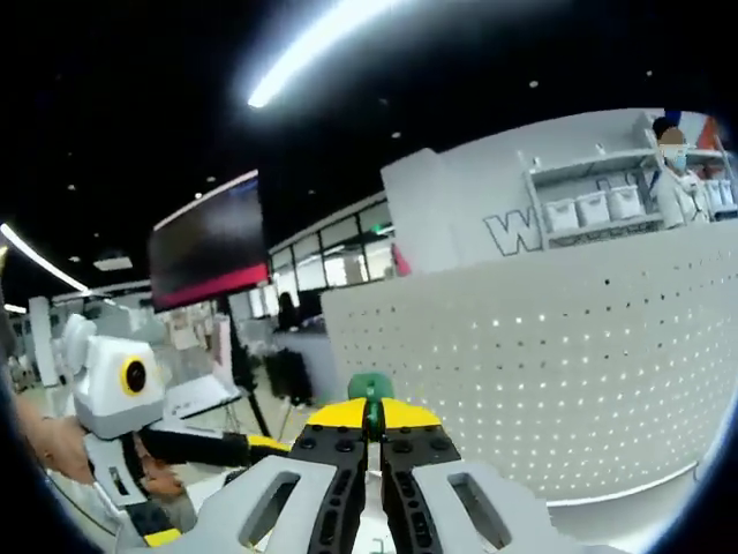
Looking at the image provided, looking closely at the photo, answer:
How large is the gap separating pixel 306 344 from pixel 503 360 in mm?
2426

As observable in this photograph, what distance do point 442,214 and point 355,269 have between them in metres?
2.112

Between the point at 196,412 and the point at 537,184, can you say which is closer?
the point at 196,412

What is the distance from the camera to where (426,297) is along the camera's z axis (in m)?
0.283

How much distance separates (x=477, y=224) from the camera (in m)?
2.576

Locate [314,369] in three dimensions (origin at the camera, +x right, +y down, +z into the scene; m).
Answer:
(-0.621, 0.889, 2.415)

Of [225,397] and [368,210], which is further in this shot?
[368,210]

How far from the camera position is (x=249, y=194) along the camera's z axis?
1.998 feet

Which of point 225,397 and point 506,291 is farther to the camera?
point 225,397

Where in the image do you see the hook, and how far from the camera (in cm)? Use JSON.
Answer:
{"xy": [371, 386], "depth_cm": 12.5}

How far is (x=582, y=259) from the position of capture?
0.170 meters

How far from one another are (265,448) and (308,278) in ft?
17.150

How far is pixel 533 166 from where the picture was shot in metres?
1.681

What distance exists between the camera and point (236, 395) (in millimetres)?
627

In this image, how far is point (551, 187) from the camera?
187.3 centimetres

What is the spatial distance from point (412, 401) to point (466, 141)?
121.87 inches

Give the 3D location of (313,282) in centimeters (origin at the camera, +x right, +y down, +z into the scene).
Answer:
(-129.0, -6.6, 513.3)

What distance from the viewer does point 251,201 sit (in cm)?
60.8

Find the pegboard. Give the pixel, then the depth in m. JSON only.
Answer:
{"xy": [554, 369], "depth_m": 0.195}
